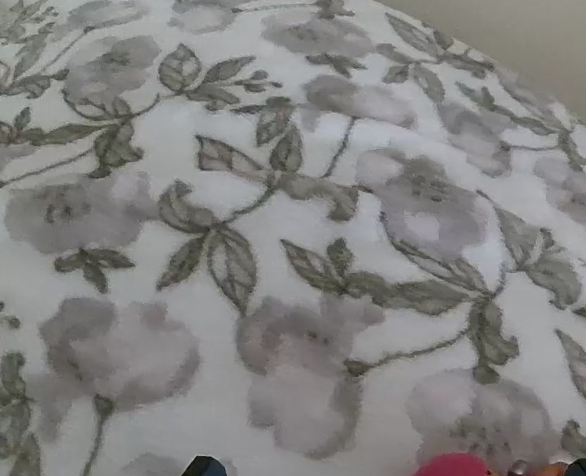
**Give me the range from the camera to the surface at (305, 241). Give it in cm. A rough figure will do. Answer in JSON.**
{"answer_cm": 19}

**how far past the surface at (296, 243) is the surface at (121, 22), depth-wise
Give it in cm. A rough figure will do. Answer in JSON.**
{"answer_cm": 8}

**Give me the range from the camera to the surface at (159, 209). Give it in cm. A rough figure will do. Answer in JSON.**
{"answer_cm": 19}

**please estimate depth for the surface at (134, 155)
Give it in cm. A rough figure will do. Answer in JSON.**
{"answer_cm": 21}

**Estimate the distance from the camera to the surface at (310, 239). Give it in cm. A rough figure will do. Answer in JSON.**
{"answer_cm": 19}

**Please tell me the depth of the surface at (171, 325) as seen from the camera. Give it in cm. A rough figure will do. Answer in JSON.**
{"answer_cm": 16}

